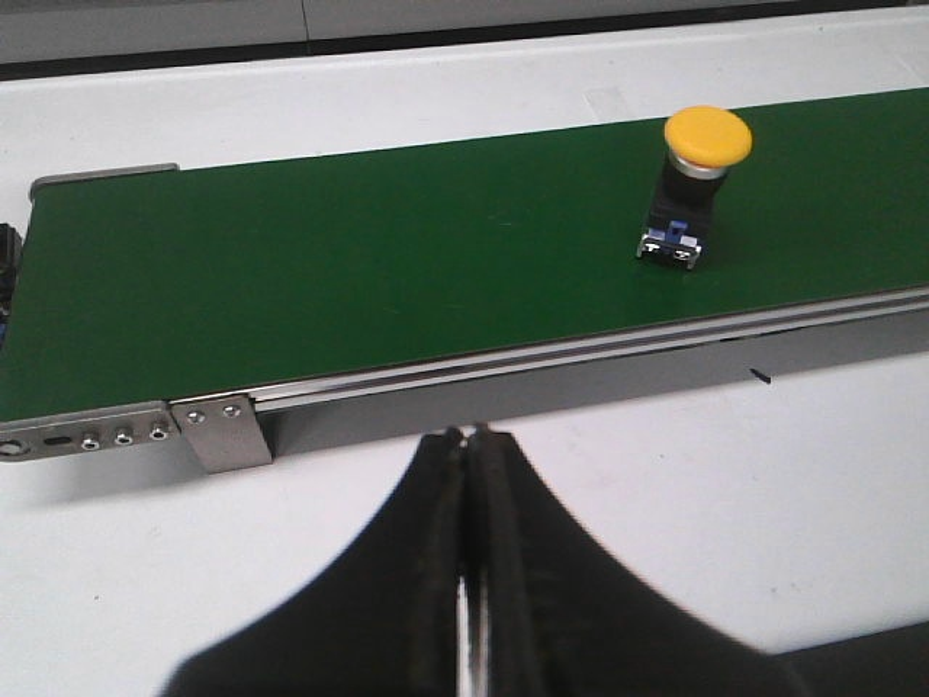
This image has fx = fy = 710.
Give your best guess for how wide the round yellow-capped push button at <707, 137> is.
A) 57 mm
B) 38 mm
=> B) 38 mm
Where along the depth axis is the round yellow-capped push button at <707, 137>, counting from the camera?
A) 327 mm
B) 681 mm
=> A) 327 mm
